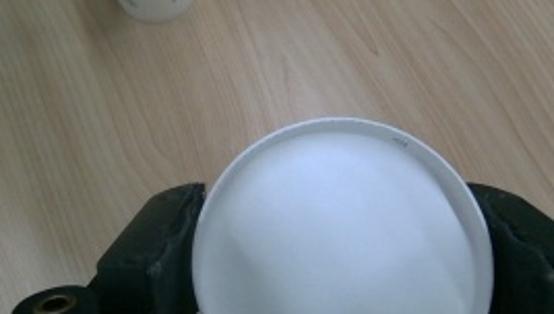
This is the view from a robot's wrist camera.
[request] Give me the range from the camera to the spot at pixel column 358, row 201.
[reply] About 8.4 centimeters
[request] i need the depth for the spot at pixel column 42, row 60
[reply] About 30.6 centimeters
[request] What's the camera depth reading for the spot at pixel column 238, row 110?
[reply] About 28.8 centimeters
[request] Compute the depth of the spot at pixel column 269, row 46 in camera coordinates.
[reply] About 30.5 centimeters
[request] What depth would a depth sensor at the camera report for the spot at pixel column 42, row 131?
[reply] About 28.7 centimeters
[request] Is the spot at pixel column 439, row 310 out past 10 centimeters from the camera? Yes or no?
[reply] No
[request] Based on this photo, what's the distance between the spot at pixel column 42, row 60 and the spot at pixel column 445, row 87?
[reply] About 26.4 centimeters
